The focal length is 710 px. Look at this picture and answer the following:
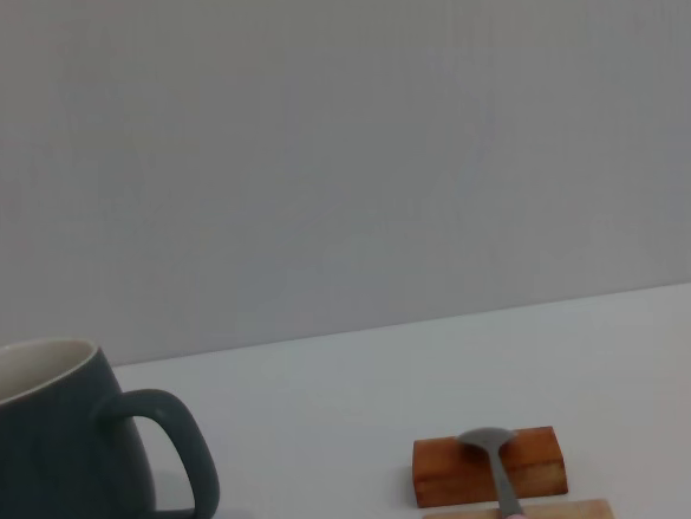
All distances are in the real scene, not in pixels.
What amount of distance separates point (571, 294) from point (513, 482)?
0.253m

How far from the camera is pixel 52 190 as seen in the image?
506 millimetres

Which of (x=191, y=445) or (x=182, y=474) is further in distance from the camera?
(x=182, y=474)

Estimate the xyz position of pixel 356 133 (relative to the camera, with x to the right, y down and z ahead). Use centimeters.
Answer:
(0.7, -8.5, 48.1)

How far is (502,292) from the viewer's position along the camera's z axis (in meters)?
0.512

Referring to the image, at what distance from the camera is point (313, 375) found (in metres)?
0.460

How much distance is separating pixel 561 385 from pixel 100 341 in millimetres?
340

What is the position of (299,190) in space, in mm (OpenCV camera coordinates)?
(-32, -48, 496)

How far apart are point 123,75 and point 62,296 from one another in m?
0.170

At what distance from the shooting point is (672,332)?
423mm

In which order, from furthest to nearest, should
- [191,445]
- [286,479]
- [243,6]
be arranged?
[243,6]
[286,479]
[191,445]

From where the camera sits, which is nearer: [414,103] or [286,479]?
[286,479]

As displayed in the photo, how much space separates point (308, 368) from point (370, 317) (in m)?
0.072

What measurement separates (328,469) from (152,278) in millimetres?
242

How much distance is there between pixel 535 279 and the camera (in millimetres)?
508

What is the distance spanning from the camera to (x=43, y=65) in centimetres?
47.8

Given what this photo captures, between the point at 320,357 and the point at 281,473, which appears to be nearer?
the point at 281,473

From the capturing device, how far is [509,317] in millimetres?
498

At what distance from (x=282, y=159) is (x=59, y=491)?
28.7 cm

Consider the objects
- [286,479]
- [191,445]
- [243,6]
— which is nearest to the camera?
[191,445]

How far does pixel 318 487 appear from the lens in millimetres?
326

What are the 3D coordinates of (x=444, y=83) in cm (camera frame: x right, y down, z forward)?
(6.5, -11.5, 46.7)

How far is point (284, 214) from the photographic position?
502 millimetres
